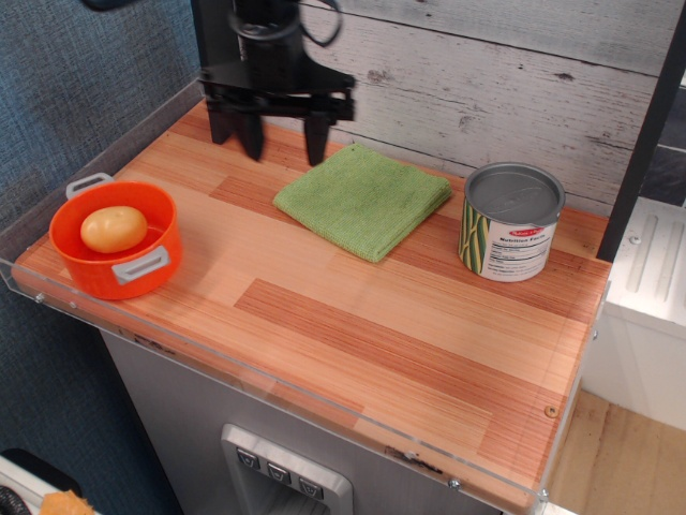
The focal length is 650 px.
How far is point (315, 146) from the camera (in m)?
0.448
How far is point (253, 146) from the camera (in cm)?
45.6
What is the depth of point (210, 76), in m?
0.425
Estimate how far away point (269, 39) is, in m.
0.374
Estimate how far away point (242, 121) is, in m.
0.437
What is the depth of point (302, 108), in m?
0.433
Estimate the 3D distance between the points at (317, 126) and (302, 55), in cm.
4.8
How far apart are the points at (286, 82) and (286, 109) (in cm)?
3.0
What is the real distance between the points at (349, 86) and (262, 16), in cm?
7.2
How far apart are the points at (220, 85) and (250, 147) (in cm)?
5.1
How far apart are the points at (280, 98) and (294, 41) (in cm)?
4.5
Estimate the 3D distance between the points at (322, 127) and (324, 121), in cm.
0.5
